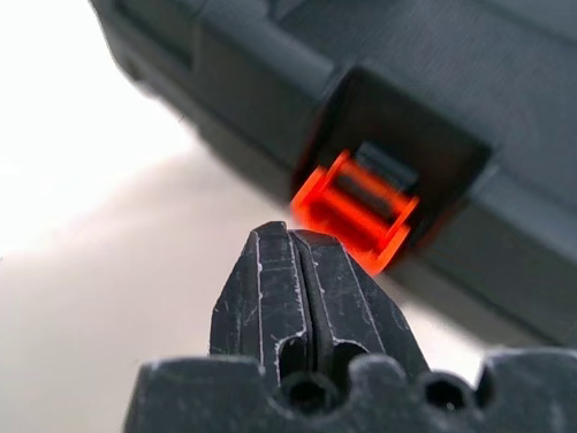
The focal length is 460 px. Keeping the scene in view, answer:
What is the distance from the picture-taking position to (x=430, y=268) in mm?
112

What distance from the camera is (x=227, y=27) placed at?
0.341ft

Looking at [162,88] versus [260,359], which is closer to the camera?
[260,359]

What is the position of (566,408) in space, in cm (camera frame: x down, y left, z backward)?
(2.0, -2.9, -5.0)

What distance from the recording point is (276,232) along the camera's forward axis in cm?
8.6

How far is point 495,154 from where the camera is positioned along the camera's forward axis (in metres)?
0.092

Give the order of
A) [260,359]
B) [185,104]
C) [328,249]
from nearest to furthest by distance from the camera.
[260,359]
[328,249]
[185,104]

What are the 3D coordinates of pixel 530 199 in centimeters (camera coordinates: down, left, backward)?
(-0.3, -4.6, -9.1)

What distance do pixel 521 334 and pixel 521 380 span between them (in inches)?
2.47

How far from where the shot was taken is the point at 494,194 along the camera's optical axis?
3.59 inches

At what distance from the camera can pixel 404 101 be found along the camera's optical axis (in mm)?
97

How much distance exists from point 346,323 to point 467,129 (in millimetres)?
51

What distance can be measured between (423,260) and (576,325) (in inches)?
1.30

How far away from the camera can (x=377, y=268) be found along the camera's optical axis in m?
0.108

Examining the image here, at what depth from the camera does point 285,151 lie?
116 millimetres

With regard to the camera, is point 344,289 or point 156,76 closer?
point 344,289

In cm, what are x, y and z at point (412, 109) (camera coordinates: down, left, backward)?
(-2.2, -2.6, -9.7)

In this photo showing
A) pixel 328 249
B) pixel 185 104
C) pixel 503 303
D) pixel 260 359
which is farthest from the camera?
pixel 185 104

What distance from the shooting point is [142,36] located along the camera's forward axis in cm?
12.5

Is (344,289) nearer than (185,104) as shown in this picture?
Yes

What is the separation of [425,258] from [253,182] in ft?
0.179

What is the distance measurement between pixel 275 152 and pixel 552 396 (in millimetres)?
83

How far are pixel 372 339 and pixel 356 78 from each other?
5.9 centimetres
